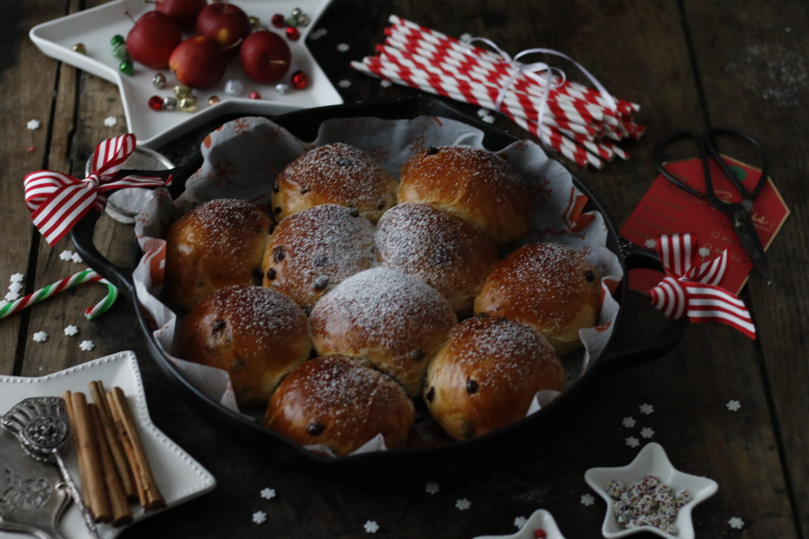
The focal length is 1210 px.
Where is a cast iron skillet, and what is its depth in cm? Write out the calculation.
Position in the image: (397, 456)
Edges: (81, 257), (679, 339)
Apparent span = √((679 − 81)² + (339 − 257)²) = 604 px
Physical span ≈ 33.2 cm
Depth = focal length × physical span / apparent span = 1210 × 33.2 / 604 = 66.5 cm
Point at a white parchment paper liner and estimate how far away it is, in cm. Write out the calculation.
Position in the image: (388, 145)
Edges: (141, 213), (603, 217)
Apparent span = √((603 − 141)² + (217 − 213)²) = 462 px
Physical span ≈ 29.5 cm
Depth = focal length × physical span / apparent span = 1210 × 29.5 / 462 = 77.3 cm
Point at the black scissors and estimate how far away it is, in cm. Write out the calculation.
Position in the image: (710, 194)
Edges: (688, 131), (770, 283)
Apparent span = √((770 − 688)² + (283 − 131)²) = 173 px
Physical span ≈ 11.8 cm
Depth = focal length × physical span / apparent span = 1210 × 11.8 / 173 = 82.5 cm
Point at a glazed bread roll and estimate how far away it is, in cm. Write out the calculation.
Position in the image: (383, 324)
Edges: (312, 309), (446, 333)
Apparent span = √((446 − 312)² + (333 − 309)²) = 136 px
Physical span ≈ 7.7 cm
Depth = focal length × physical span / apparent span = 1210 × 7.7 / 136 = 68.5 cm
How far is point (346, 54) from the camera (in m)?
0.924
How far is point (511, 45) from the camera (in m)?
0.939
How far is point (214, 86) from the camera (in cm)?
88.0
